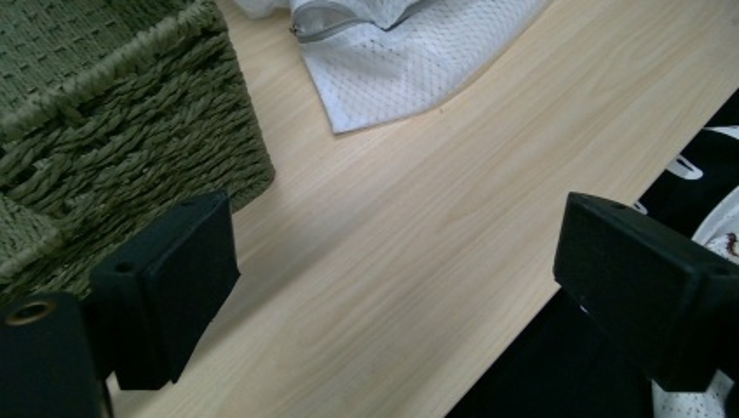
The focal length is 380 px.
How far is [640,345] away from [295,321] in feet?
0.523

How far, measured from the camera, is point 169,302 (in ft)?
0.224

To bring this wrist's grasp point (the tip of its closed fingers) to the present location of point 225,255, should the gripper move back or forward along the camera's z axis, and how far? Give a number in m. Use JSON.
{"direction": "back", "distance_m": 0.021}

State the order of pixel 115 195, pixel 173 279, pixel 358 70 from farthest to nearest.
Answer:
1. pixel 358 70
2. pixel 115 195
3. pixel 173 279

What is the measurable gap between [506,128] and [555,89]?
51 mm

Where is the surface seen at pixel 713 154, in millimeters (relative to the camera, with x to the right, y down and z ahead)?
(238, -38, 259)

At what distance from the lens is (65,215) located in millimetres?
138

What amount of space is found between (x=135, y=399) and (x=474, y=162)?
0.735 ft

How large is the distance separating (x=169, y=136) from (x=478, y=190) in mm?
168

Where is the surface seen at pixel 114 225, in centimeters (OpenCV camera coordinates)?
(-10.8, 0.7, 15.9)

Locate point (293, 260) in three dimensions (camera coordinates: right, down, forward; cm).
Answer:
(-4.2, 2.8, 21.1)

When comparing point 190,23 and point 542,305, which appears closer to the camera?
point 190,23

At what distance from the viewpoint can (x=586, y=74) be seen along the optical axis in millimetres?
270

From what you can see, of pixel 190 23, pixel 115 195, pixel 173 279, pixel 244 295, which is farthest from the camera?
pixel 244 295

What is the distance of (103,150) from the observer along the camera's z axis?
132 mm

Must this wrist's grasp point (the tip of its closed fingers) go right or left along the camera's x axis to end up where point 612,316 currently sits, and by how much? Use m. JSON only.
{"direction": "right", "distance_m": 0.039}

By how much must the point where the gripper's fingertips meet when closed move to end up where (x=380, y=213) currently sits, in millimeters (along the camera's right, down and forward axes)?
(-3, 0, 112)

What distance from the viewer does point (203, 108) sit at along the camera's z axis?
0.152m

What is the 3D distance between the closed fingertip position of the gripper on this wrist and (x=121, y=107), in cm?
10.2

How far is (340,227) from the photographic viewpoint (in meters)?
0.219

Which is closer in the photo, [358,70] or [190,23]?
[190,23]

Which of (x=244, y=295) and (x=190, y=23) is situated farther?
(x=244, y=295)

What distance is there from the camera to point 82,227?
147 millimetres

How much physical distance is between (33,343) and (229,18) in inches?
11.51

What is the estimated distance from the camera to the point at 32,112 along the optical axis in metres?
0.110

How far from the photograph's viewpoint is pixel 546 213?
0.742ft

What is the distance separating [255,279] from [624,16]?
33.7cm
